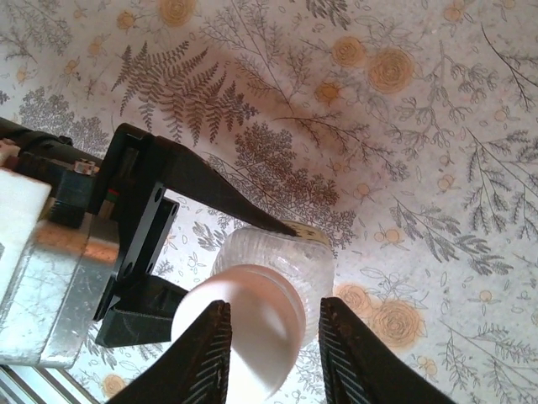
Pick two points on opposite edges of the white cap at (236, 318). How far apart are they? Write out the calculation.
Real size ≈ 4.7 cm
Edge pixels: (204, 282), (287, 375)
Apparent size = √((287 - 204)² + (375 - 282)²) = 125 px
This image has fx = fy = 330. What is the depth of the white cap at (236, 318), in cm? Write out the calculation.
Depth = focal length · real size / apparent size = 330 · 4.7 / 125 = 12.4 cm
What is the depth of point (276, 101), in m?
0.302
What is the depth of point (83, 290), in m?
0.092
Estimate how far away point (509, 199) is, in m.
0.265
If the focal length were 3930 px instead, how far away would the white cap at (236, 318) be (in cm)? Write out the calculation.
Depth = focal length · real size / apparent size = 3930 · 4.7 / 125 = 147.8 cm
